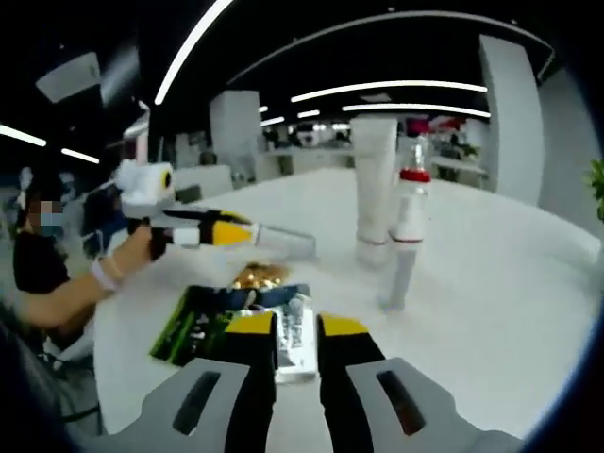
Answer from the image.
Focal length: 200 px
- In terms of distance to the camera, which is greater: the spot at pixel x=261, y=62 or the spot at pixel x=223, y=322?
- the spot at pixel x=261, y=62
- Check which of the spot at pixel x=284, y=172 and the spot at pixel x=418, y=303 is farther from the camera.
- the spot at pixel x=284, y=172
- Find the distance between the spot at pixel x=293, y=328 and the camera. (Unit: m)
- approximately 0.170 meters
- How far back from the lens is the spot at pixel x=303, y=295 (m)?
- approximately 0.213 meters
- What's the distance to the spot at pixel x=160, y=88 from the camera position (m)?
- approximately 2.438 meters
